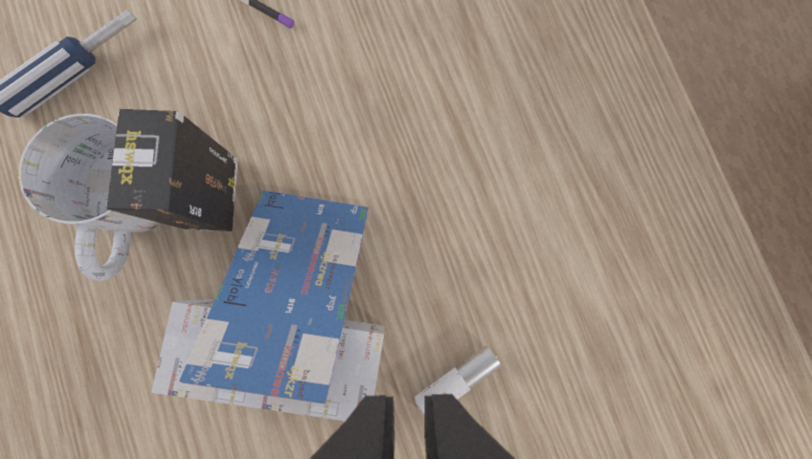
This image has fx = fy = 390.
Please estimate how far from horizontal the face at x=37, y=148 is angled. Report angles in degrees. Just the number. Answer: 90
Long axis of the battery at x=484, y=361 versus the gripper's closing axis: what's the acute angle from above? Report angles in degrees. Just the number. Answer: 33
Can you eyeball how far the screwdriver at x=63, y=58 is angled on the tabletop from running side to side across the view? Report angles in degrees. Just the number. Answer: 42
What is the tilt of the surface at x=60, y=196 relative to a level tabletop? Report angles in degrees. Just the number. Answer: 89
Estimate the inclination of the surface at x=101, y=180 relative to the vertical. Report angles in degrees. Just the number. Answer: 90
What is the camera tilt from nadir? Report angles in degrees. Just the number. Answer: 8
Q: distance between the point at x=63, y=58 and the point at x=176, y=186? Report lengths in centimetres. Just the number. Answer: 17.5
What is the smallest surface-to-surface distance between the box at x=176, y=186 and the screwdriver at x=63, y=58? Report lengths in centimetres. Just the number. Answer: 10.6
